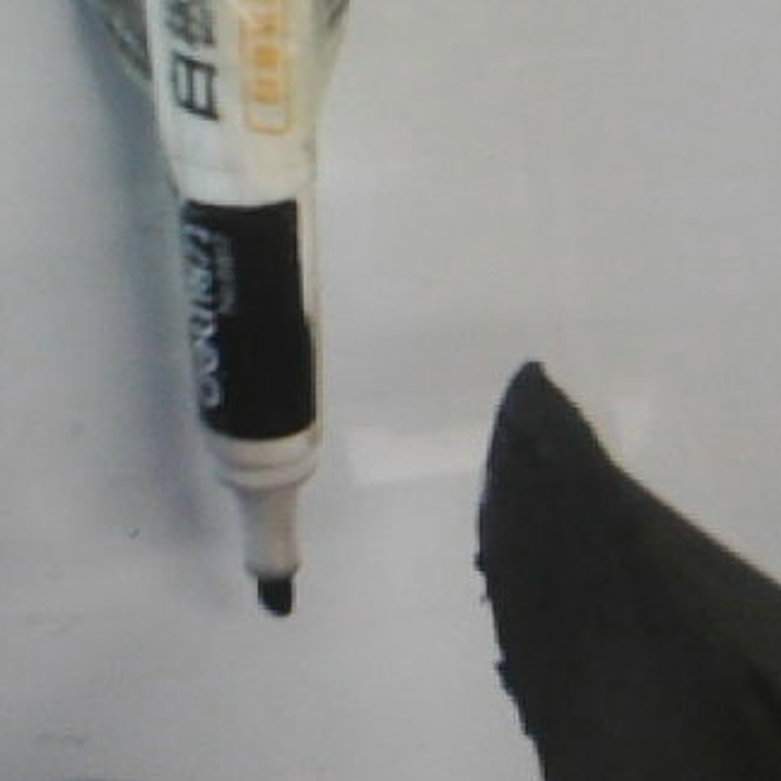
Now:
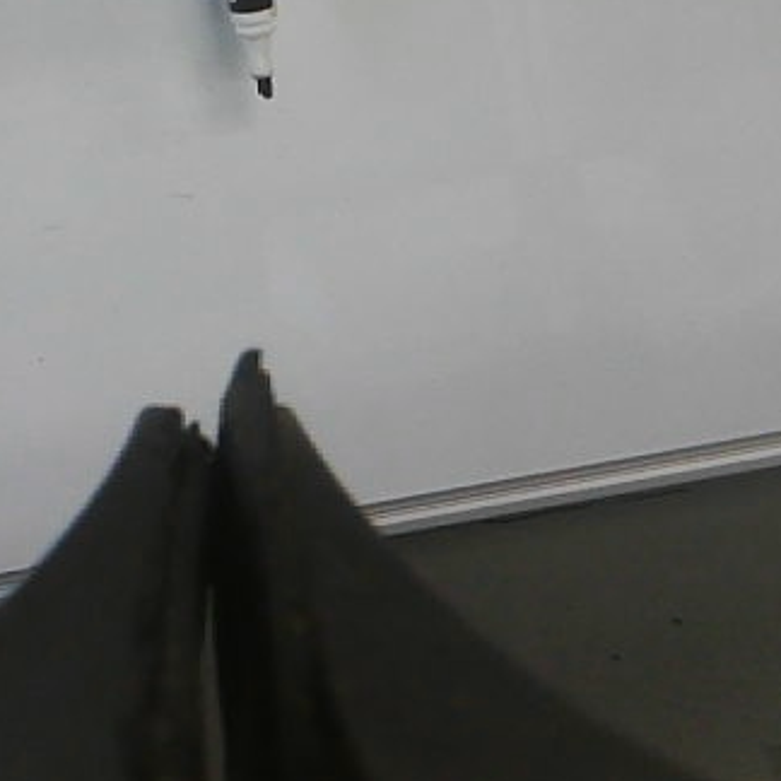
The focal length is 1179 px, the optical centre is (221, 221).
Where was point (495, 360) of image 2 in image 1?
out of view
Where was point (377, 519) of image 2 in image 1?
out of view
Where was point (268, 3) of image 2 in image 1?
[305, 418]
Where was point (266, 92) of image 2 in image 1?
[279, 606]
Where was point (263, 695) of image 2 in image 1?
on the gripper
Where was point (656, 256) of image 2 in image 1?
out of view
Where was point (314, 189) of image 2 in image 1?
[347, 737]
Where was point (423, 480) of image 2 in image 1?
out of view
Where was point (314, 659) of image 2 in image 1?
on the gripper
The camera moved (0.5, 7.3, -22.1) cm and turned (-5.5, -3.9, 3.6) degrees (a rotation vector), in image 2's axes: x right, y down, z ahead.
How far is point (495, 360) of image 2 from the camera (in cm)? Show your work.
In image 1: out of view, so can't triangulate
Depth by eye ~ 46.0 cm
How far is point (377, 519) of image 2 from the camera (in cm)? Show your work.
In image 1: out of view, so can't triangulate
Depth by eye ~ 48.9 cm
